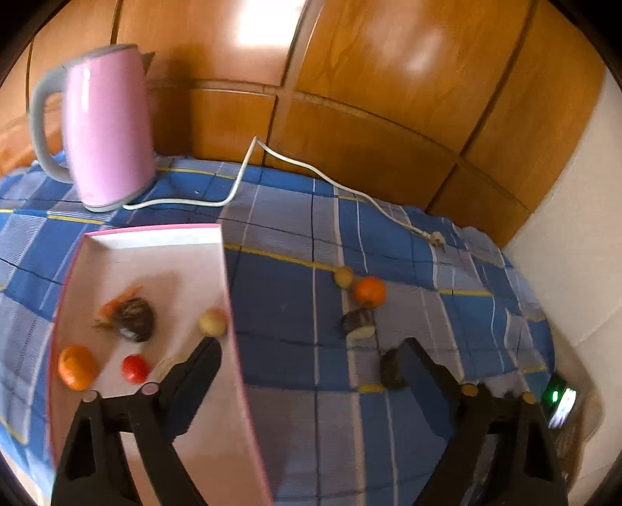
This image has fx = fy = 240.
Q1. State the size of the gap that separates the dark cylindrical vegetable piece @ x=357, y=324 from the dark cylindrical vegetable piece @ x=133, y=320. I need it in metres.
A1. 0.182

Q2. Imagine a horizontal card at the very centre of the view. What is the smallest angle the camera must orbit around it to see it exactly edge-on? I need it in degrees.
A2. 44

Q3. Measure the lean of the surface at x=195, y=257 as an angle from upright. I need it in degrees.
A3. 88

